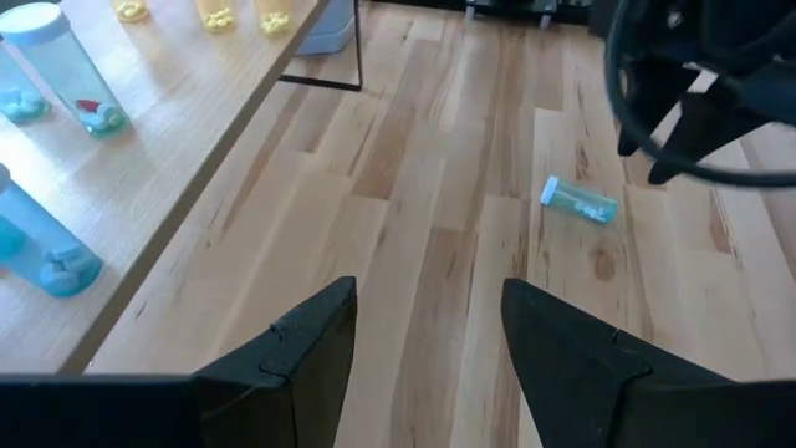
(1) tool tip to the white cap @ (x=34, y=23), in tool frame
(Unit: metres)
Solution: 0.173 m to the left; 0.080 m up; 0.100 m forward
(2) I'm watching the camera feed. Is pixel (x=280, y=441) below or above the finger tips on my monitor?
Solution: below
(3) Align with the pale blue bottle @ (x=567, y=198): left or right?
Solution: right
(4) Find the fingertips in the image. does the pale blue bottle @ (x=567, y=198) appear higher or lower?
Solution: higher
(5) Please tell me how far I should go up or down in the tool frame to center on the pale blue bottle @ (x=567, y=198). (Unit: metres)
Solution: 0.045 m down
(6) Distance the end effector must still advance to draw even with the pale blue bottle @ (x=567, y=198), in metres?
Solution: 0.258 m
